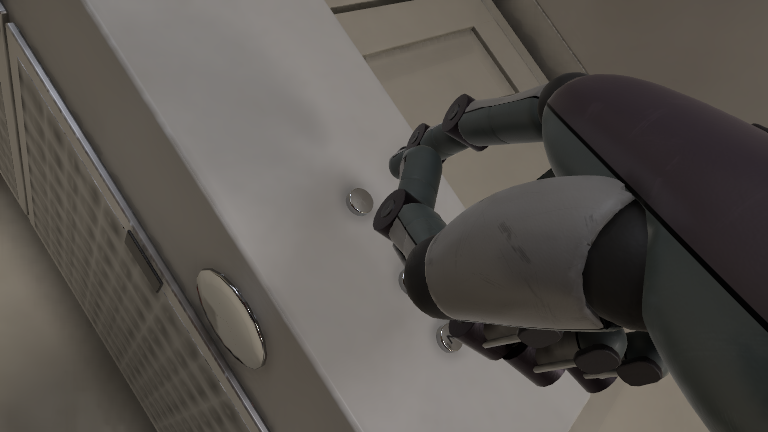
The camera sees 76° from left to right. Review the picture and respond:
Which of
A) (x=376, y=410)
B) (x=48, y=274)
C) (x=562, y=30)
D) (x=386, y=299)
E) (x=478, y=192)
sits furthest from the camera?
(x=562, y=30)

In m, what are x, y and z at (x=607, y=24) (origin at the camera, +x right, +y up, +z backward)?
(0.294, 0.252, -0.645)

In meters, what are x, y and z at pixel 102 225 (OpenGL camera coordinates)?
(-0.194, -0.007, -0.338)

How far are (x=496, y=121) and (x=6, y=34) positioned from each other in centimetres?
34.2

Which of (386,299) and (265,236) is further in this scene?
(386,299)

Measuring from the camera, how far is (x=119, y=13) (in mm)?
234

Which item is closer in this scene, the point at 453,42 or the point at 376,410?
the point at 376,410

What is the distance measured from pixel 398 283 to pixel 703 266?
0.642 feet

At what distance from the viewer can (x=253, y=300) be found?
0.230 m

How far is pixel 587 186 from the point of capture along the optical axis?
84mm

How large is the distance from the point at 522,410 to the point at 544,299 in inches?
7.95

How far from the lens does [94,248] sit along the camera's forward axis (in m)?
0.383

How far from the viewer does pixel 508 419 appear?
255mm

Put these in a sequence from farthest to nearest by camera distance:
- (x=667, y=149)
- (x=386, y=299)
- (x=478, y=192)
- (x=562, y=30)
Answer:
1. (x=562, y=30)
2. (x=478, y=192)
3. (x=386, y=299)
4. (x=667, y=149)

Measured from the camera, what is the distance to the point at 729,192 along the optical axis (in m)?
0.066

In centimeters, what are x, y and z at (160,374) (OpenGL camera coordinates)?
(-18.4, -13.0, -40.3)

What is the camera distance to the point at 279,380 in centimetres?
24.9

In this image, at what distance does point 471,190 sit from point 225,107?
333 mm

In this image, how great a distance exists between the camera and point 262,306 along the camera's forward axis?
0.226 metres

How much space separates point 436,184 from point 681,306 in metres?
0.112

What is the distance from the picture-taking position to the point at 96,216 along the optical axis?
33.9 cm

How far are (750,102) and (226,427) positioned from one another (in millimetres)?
651

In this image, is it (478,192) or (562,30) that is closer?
(478,192)
